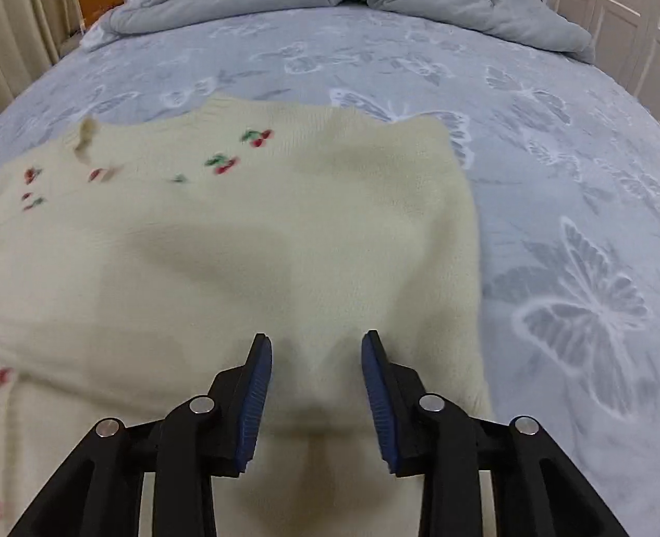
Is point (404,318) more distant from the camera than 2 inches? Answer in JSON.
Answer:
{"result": true}
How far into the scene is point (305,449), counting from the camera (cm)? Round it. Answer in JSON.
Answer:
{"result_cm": 11}
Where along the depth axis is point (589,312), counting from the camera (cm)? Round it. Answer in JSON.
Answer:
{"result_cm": 15}
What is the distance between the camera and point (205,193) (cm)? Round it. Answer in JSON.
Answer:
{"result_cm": 18}
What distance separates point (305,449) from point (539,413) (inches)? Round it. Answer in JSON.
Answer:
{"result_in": 4}
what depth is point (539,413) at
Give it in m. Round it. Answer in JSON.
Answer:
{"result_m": 0.12}
